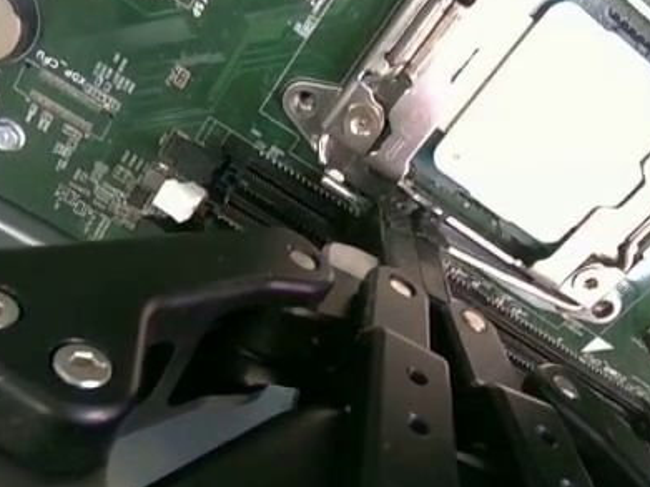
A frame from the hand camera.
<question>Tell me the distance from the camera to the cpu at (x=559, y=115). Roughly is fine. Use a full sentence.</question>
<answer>From the viewpoint of this photo, the cpu at (x=559, y=115) is 14 centimeters away.</answer>
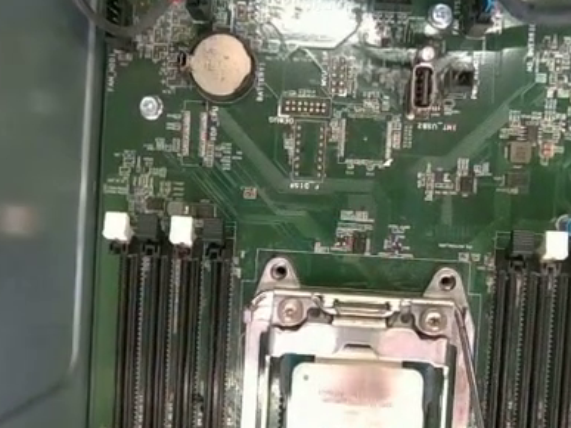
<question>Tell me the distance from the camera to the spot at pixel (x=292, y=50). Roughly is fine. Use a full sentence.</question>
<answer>From the viewpoint of this photo, the spot at pixel (x=292, y=50) is 20 centimeters away.</answer>
